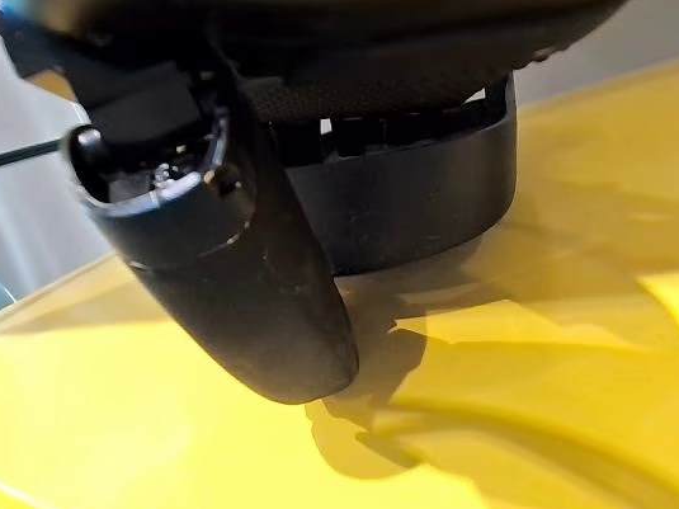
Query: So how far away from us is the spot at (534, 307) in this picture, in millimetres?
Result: It's roughly 115 mm from the lens.
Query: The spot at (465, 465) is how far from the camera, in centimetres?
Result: Around 8.2 cm.
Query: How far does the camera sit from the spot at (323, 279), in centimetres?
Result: Around 7.9 cm.
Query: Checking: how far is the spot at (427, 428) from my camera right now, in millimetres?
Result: 91 mm, roughly.
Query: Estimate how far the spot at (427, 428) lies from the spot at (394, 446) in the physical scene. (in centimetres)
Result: About 0.9 cm, straight-line.
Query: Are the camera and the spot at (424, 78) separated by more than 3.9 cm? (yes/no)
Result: Yes.
